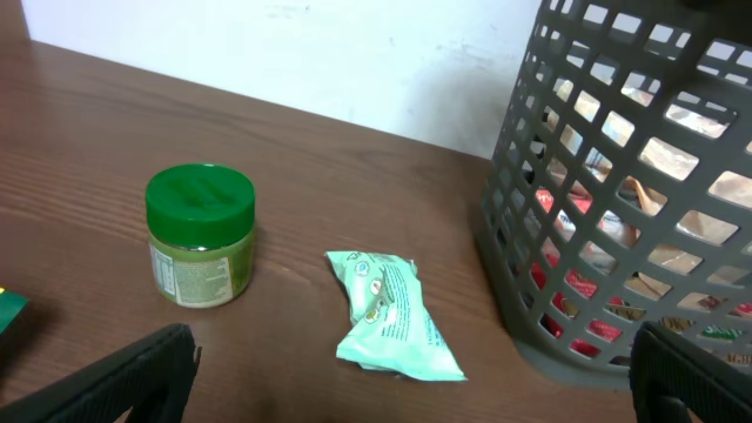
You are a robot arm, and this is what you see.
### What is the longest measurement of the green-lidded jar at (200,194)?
0.099m

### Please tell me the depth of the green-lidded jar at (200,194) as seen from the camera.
0.243m

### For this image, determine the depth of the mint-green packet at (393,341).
0.241m

